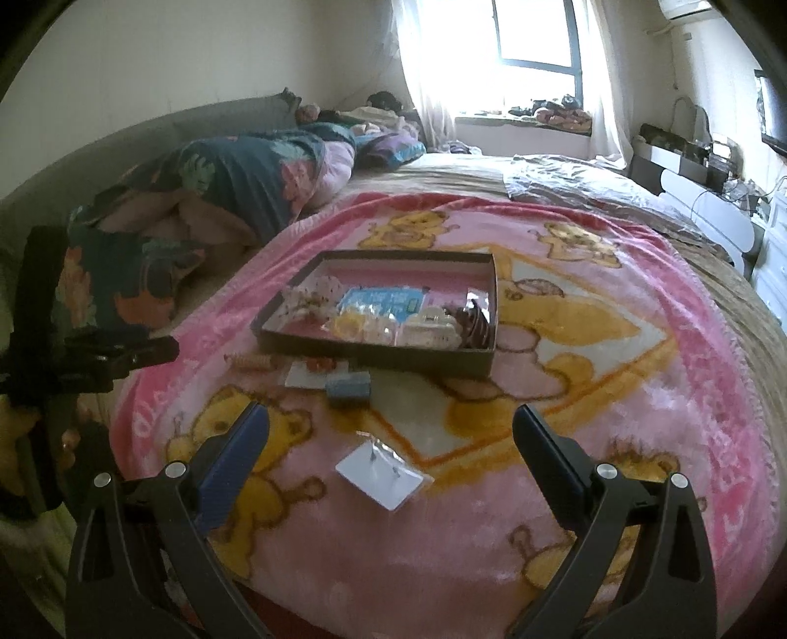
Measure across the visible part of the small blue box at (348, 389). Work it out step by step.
Actual span ≈ 4.5 cm
Endpoints: (324, 391), (371, 388)
Span in the image = √((371 - 324)² + (391 - 388)²) = 47 px
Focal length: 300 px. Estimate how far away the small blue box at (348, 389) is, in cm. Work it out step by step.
Distance from the camera = focal length · actual span / span in the image = 300 · 4.5 / 47 = 28.7 cm
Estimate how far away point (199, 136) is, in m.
1.120
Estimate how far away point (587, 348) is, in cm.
31.6
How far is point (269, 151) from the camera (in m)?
0.600
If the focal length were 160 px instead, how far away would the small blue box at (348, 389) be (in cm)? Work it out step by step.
Distance from the camera = focal length · actual span / span in the image = 160 · 4.5 / 47 = 15.3 cm
